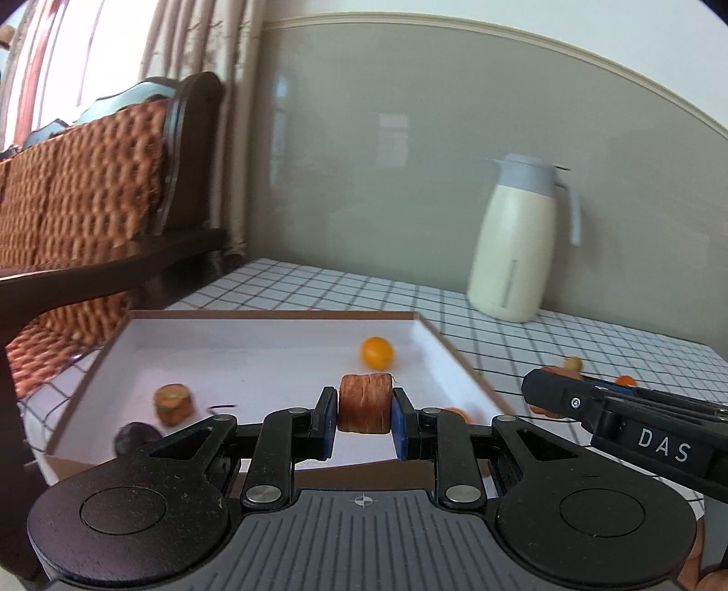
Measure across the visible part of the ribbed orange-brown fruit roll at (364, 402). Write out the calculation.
Actual size ≈ 2.4 cm
Endpoints: (363, 434), (366, 374)
Size in the image = √((366 − 363)² + (434 − 374)²) = 60 px
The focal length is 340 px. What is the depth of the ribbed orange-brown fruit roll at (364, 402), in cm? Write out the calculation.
Distance from the camera = focal length × actual size ÷ size in the image = 340 × 2.4 ÷ 60 = 13.6 cm
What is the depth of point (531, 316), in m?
0.528
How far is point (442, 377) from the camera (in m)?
0.335
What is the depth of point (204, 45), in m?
0.504
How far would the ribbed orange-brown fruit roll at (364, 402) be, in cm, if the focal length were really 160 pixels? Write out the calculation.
Distance from the camera = focal length × actual size ÷ size in the image = 160 × 2.4 ÷ 60 = 6.4 cm
